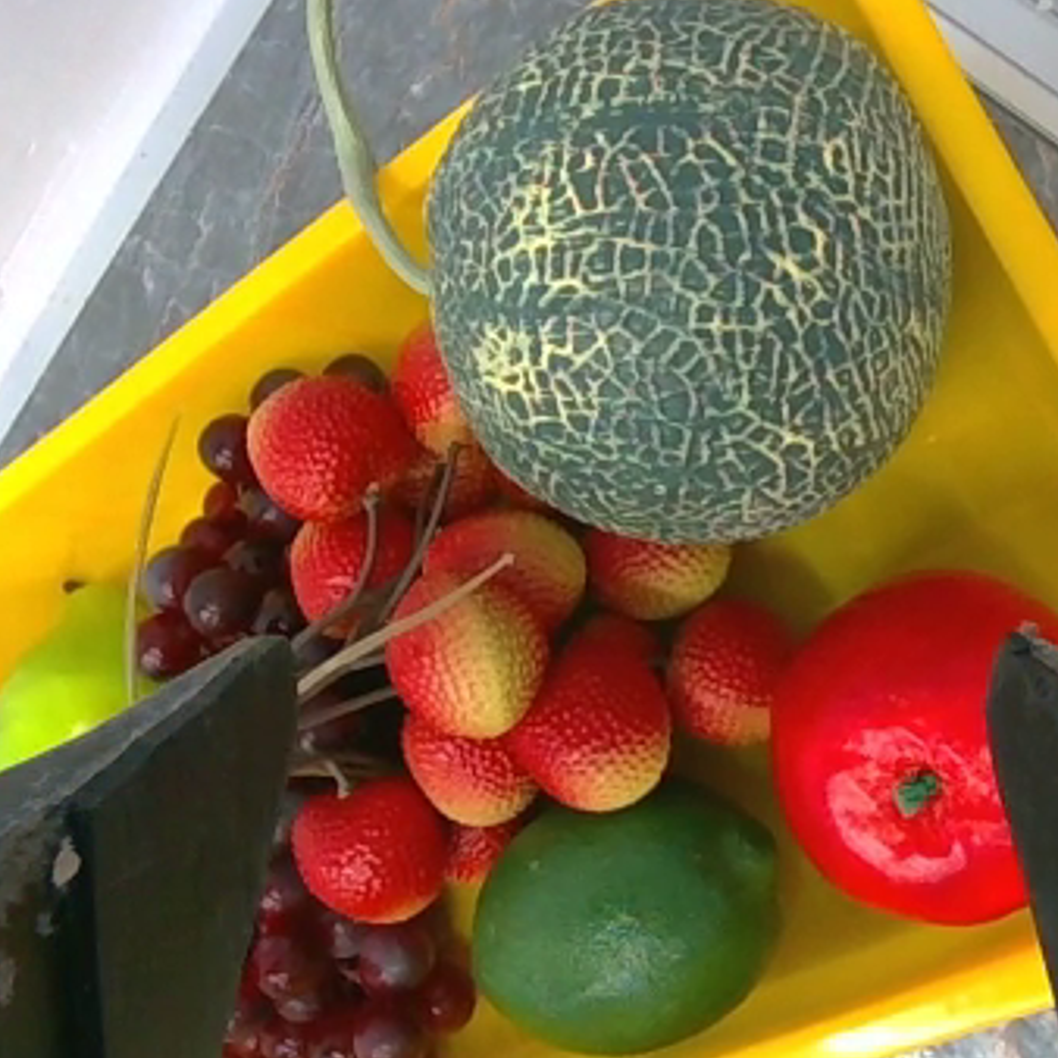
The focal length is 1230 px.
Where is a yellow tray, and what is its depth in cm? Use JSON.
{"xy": [1040, 474], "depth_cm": 30.2}
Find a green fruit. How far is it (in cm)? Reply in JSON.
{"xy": [630, 924], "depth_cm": 28.2}
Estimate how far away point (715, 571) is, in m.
0.315
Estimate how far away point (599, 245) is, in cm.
22.2
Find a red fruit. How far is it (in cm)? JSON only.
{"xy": [364, 846], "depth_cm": 30.2}
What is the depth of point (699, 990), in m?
0.284
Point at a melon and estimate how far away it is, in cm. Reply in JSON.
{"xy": [683, 283], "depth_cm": 22.0}
